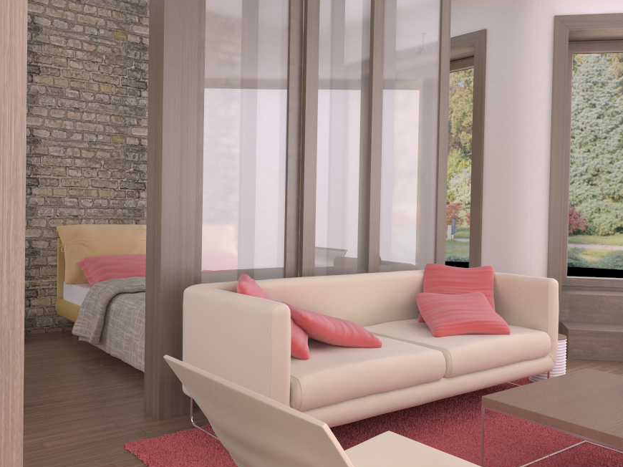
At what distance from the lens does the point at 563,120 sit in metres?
5.40

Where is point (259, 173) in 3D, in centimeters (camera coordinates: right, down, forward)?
(-32, -37, 396)

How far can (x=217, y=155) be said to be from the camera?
3773mm

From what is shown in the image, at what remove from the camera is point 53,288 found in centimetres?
589

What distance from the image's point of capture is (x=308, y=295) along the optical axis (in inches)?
149

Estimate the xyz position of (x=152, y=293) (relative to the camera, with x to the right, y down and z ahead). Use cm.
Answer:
(-88, 33, 354)

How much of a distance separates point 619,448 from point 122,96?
5.37m

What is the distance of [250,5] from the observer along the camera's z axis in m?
3.87

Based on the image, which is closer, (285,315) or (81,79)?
(285,315)

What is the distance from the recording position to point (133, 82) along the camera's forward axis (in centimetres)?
626

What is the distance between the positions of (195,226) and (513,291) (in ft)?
6.93

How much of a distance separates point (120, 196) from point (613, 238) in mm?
4651

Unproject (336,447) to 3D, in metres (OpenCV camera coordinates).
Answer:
(0.05, 0.40, 1.19)

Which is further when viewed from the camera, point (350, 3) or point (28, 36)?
point (28, 36)

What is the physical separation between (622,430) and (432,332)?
4.99 feet

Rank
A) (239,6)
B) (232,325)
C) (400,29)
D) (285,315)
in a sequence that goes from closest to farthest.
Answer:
(285,315)
(232,325)
(239,6)
(400,29)

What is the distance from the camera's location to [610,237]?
18.8ft

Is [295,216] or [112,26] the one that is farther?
[112,26]

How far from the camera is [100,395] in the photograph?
395 cm

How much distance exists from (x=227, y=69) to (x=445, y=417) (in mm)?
2379

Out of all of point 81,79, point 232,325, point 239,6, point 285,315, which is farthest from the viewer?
point 81,79

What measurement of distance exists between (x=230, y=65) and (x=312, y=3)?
743mm

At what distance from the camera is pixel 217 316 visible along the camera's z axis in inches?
121
